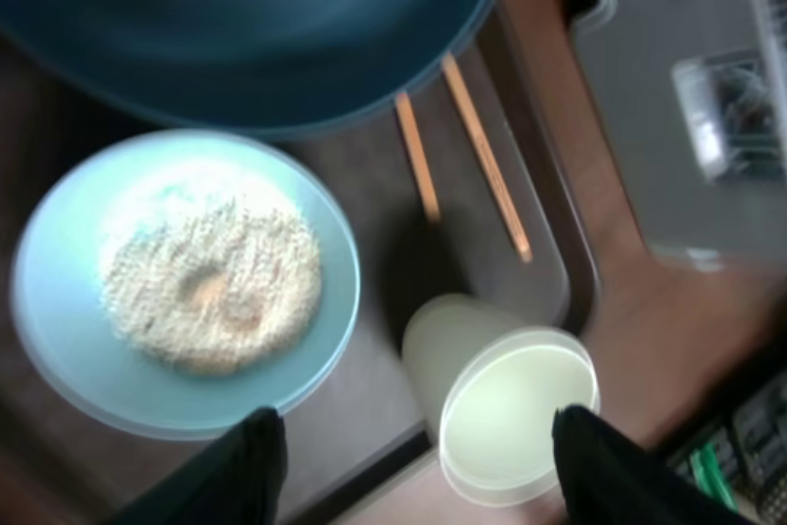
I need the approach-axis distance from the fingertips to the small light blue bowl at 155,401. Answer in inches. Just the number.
3.0
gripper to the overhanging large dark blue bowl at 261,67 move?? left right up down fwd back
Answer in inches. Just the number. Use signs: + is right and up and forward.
(-2.6, 2.3, 5.8)
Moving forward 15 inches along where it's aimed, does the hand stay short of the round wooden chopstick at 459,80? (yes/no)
no
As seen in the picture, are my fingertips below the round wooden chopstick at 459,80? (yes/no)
yes
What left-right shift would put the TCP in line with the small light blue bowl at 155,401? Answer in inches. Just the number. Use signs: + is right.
-4.2
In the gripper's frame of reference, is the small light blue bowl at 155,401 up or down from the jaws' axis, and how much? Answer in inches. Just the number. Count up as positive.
-2.5
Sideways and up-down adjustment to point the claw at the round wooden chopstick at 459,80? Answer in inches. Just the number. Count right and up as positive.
(0.9, 2.0)
